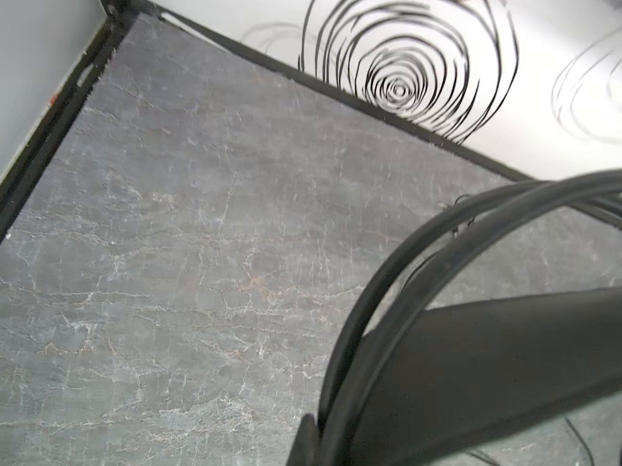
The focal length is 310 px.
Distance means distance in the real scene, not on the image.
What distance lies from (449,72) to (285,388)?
462 mm

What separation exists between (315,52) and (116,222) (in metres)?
0.36

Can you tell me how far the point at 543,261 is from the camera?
1.599ft

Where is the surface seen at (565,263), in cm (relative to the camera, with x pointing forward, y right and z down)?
(49.5, 42.6, 4.8)

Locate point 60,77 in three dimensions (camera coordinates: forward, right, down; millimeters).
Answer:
(454, -335, -195)

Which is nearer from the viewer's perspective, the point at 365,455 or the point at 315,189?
the point at 365,455

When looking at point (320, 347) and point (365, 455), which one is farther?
point (320, 347)

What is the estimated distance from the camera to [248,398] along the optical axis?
1.156 feet

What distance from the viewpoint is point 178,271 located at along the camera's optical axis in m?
0.38

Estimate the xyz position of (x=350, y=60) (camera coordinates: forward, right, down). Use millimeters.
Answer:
(486, 62, -244)

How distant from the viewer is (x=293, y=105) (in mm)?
474

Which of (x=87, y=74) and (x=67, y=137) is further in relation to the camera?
(x=87, y=74)

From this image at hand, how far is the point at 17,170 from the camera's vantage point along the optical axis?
41.0 centimetres

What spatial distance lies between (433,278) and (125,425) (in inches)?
14.98

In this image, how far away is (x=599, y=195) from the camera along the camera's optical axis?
2.67 inches

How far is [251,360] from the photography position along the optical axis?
0.36 m

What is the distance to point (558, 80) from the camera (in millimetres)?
412

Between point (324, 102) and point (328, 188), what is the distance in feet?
0.44

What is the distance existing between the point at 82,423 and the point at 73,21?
468mm

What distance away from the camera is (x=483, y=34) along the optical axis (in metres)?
0.40

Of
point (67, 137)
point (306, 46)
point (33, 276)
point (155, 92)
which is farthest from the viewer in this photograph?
point (306, 46)

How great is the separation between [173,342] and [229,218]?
0.15 metres

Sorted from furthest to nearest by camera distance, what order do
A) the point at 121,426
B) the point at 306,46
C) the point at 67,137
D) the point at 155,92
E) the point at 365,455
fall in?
1. the point at 306,46
2. the point at 155,92
3. the point at 67,137
4. the point at 121,426
5. the point at 365,455
